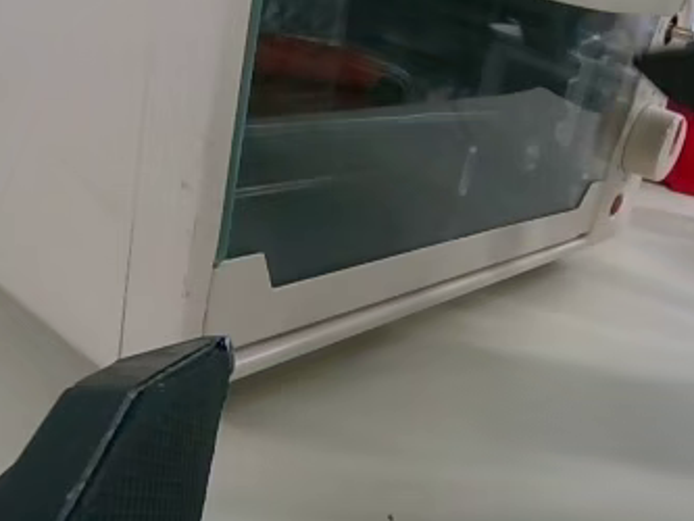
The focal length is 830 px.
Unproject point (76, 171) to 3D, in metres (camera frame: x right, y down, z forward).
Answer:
(-0.075, -0.025, 0.243)

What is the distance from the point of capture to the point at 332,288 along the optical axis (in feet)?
0.895

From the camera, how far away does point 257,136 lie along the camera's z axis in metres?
0.231

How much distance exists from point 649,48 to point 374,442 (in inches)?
9.05

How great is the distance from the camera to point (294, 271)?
257mm

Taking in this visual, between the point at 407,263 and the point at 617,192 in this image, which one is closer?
the point at 407,263

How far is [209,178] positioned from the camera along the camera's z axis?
0.699 feet

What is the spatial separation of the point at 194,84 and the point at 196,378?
0.422 feet

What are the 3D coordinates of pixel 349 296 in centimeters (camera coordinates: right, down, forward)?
(0.1, 1.3, 28.1)

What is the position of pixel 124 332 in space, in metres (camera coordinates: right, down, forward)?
(-0.063, 0.021, 0.245)

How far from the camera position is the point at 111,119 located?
228 millimetres

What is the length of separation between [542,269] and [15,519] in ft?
1.334

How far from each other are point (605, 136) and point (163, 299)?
0.840ft

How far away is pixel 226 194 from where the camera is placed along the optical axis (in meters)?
0.220

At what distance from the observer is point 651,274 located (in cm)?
47.7

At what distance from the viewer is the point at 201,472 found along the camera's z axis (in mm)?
92

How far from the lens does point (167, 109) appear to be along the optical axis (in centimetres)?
21.3

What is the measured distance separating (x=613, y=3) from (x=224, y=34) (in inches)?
5.67

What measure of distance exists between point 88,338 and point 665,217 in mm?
460
